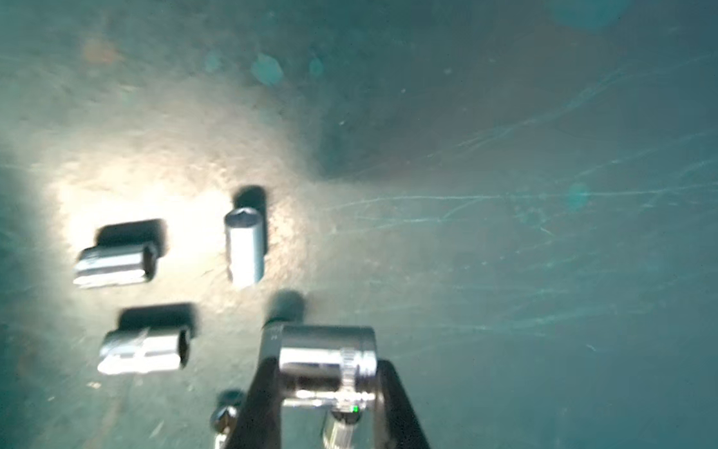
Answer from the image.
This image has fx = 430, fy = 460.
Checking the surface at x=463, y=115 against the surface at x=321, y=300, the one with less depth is the surface at x=463, y=115.
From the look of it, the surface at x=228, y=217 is 12.3 cm from the camera.
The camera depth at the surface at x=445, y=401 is 17.4 cm.
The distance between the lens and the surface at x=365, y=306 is 15.0 cm.
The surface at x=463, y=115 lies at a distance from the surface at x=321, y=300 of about 7.1 cm.
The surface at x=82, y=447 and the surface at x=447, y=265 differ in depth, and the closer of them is the surface at x=447, y=265.
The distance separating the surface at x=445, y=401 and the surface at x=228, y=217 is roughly 10.4 cm.
